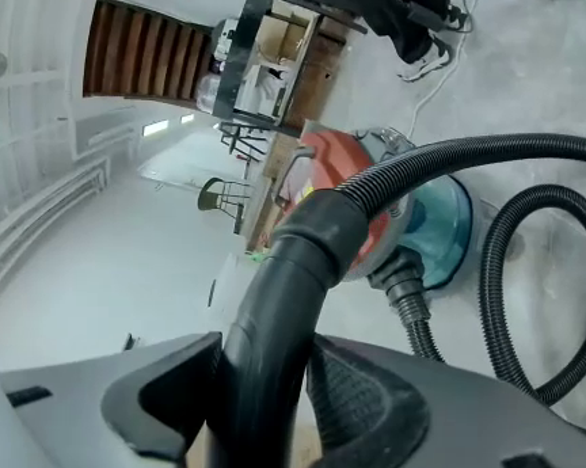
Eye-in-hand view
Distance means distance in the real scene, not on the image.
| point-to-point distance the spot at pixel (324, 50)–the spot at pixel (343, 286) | 2.0m |
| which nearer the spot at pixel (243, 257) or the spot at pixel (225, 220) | the spot at pixel (243, 257) |
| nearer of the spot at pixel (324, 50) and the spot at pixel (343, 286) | the spot at pixel (343, 286) |
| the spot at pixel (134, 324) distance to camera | 1.3m |
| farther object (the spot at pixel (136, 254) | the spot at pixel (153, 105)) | the spot at pixel (153, 105) |
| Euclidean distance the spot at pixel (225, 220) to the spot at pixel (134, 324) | 2.0m |
